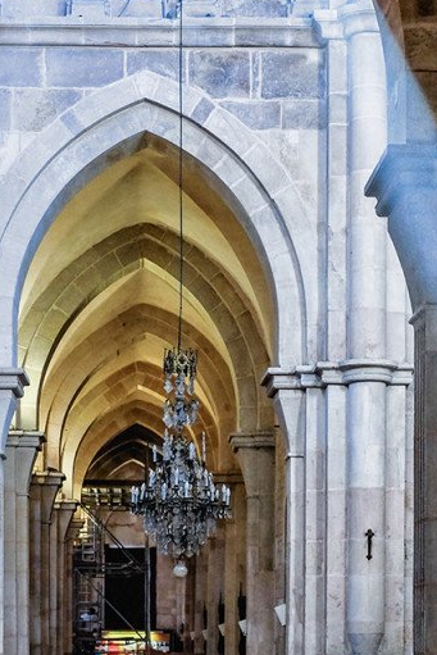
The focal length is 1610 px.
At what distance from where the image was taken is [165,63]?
57.9 ft

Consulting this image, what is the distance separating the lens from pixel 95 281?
23467mm

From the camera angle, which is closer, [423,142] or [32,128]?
[423,142]

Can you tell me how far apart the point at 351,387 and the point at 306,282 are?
4.54 ft

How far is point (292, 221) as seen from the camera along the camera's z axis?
17.3 meters

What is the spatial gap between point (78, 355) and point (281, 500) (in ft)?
31.4

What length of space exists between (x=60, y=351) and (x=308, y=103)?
1009 cm

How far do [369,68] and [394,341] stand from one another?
9.44 feet

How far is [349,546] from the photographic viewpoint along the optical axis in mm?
16251

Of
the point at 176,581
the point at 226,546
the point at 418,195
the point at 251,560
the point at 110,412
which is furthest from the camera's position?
the point at 176,581

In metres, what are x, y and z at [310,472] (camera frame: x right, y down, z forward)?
(0.95, 1.49, 16.69)

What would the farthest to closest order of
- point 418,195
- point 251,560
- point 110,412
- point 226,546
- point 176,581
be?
point 176,581 > point 110,412 > point 226,546 > point 251,560 > point 418,195

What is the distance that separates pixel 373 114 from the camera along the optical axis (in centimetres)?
1677

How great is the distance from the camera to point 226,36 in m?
17.5

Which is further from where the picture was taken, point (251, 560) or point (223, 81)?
point (251, 560)

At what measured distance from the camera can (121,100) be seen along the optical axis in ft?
57.4

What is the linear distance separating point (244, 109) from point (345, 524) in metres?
4.61

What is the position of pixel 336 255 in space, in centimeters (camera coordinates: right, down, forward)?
(125, -76, 1709)

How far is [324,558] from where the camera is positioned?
54.7ft

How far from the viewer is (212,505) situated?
18972 millimetres

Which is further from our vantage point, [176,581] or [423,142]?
[176,581]

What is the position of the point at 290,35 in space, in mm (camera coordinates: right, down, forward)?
(778, -3173, 17473)

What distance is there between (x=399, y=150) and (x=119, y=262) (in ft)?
48.4
